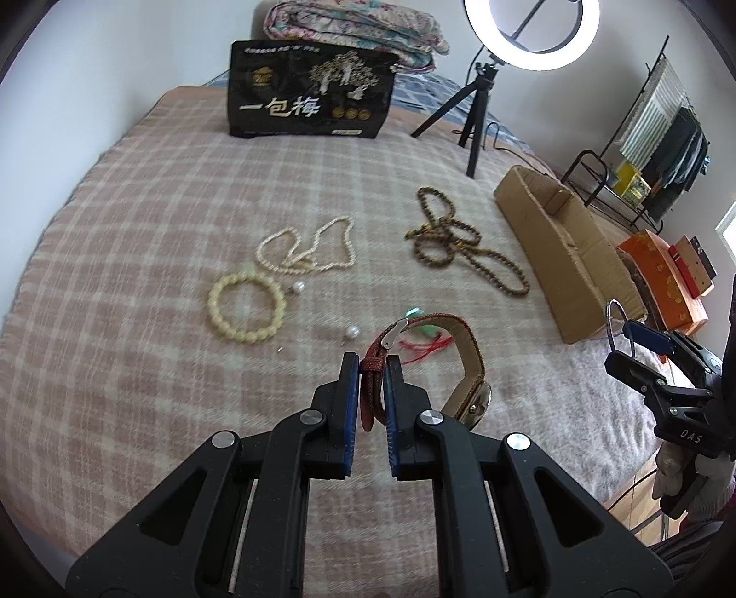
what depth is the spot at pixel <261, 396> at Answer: 0.166 metres
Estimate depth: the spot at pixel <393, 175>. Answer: 0.350 metres
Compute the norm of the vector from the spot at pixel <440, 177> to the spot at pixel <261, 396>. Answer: 0.364 metres
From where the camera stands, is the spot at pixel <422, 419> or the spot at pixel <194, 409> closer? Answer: the spot at pixel <422, 419>
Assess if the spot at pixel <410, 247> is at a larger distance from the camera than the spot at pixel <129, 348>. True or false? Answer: true
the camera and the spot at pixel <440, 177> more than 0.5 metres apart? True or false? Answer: false
